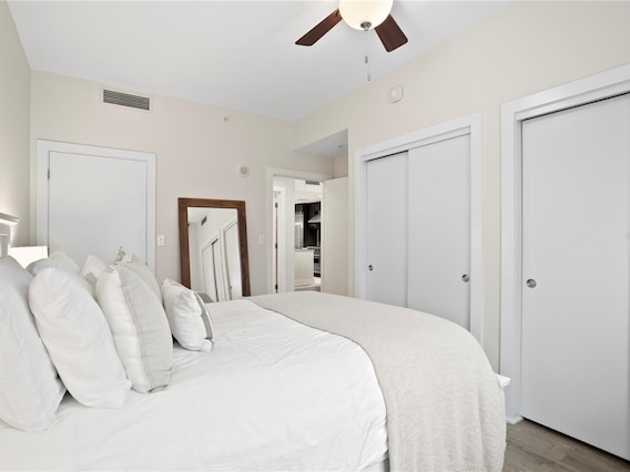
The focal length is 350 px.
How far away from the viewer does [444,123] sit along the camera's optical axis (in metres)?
2.69

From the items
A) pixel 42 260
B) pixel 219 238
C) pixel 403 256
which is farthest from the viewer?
pixel 219 238

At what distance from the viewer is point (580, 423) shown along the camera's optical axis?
2.06 m

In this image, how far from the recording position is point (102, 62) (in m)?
2.92

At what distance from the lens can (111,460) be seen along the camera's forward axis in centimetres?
88

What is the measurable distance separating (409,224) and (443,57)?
1344mm

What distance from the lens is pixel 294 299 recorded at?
2490 millimetres

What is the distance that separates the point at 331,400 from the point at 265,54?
263 centimetres

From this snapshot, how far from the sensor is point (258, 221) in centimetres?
423

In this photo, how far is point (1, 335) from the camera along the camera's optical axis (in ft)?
2.74

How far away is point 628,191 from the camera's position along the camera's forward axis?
6.19ft

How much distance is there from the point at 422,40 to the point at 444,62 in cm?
24

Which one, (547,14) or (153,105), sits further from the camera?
(153,105)

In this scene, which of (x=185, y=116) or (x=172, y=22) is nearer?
(x=172, y=22)

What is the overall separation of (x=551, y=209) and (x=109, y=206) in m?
3.66

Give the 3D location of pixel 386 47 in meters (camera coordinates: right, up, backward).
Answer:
(0.47, 1.25, -2.30)

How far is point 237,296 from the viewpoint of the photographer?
396 centimetres

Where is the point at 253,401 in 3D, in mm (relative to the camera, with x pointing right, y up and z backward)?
(-198, -532, -1116)

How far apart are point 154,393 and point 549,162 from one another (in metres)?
2.44

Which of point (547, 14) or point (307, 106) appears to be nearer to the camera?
point (547, 14)

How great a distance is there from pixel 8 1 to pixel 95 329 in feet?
7.90

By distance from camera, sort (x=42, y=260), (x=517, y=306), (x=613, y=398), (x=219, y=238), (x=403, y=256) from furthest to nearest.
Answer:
(x=219, y=238) > (x=403, y=256) > (x=517, y=306) > (x=613, y=398) > (x=42, y=260)

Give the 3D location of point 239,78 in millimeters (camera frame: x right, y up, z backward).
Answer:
(-710, 1472, -3235)
